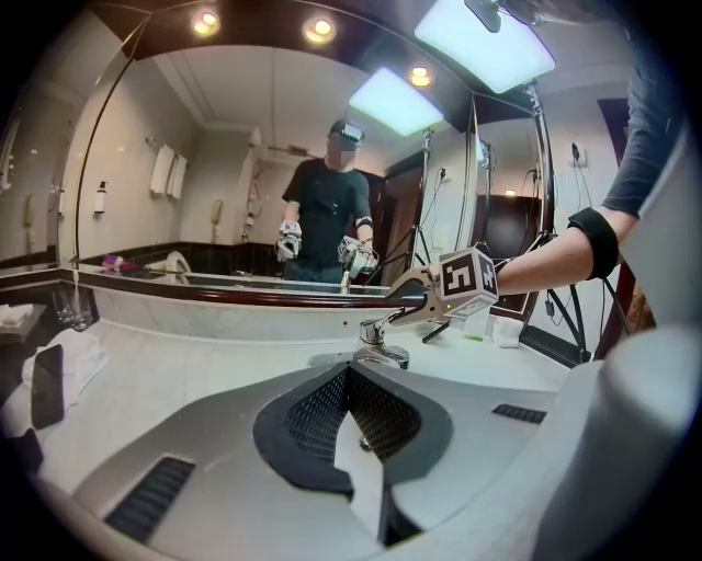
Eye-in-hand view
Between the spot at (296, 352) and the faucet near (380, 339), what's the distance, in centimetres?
19.7 centimetres.
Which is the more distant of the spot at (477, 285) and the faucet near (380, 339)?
The faucet near (380, 339).
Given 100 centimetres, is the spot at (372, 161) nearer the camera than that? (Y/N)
N.
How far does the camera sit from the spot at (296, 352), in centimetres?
36.6 centimetres.
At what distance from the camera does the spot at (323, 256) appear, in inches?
40.1 inches.
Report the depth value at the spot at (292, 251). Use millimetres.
724 millimetres.
